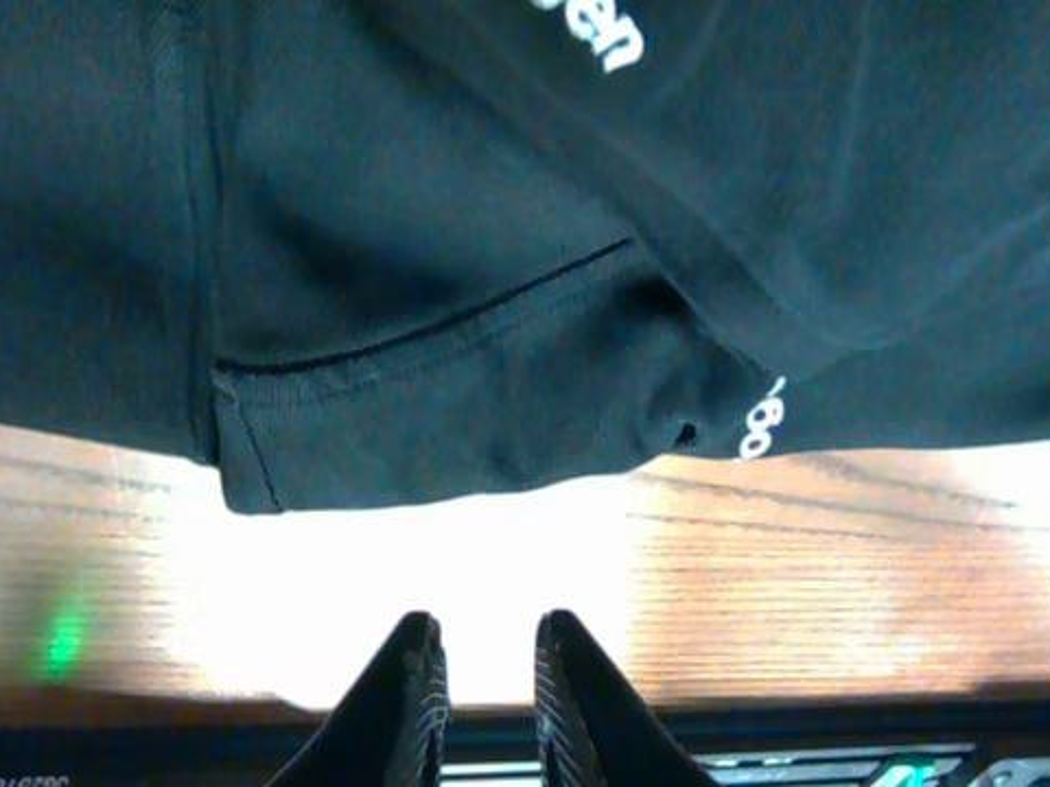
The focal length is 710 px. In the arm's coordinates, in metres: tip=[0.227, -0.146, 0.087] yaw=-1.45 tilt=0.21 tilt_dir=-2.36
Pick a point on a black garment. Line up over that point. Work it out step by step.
Black garment: at (357, 252)
Going straight down, the gripper lands at: (445, 359)
Error right in the image ≈ -0.016 m
Error up in the image ≈ 0.022 m
Image right, in the arm's axes = (cos(yaw), sin(yaw)) = (cos(-1.45), sin(-1.45)) = (0.121, -0.993)
Image up, in the arm's axes = (-sin(yaw), cos(yaw)) = (0.993, 0.121)
Move = error right × image right + error up × image up = -0.016 × (0.121, -0.993) + 0.022 × (0.993, 0.121) = (0.020, 0.019) m
New position = tip + move = (0.227, -0.146) + (0.020, 0.019) = (0.247, -0.127) m
Distance to move = √(0.020² + 0.019²) = 0.028 m
Already lined up (within 0.02 m)? 0.028 ≥ 0.02, so no
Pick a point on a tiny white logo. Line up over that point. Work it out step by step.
Tiny white logo: at (764, 416)
Going straight down, the gripper lands at: (445, 359)
Error right in the image ≈ 0.079 m
Error up in the image ≈ -0.024 m
Image right, in the arm's axes = (cos(yaw), sin(yaw)) = (cos(-1.45), sin(-1.45)) = (0.121, -0.993)
Image up, in the arm's axes = (-sin(yaw), cos(yaw)) = (0.993, 0.121)
Move = error right × image right + error up × image up = 0.079 × (0.121, -0.993) + (-0.024) × (0.993, 0.121) = (-0.014, -0.081) m
New position = tip + move = (0.227, -0.146) + (-0.014, -0.081) = (0.213, -0.227) m
Distance to move = √((-0.014)² + (-0.081)²) = 0.082 m
Already lined up (within 0.02 m)? 0.082 ≥ 0.02, so no
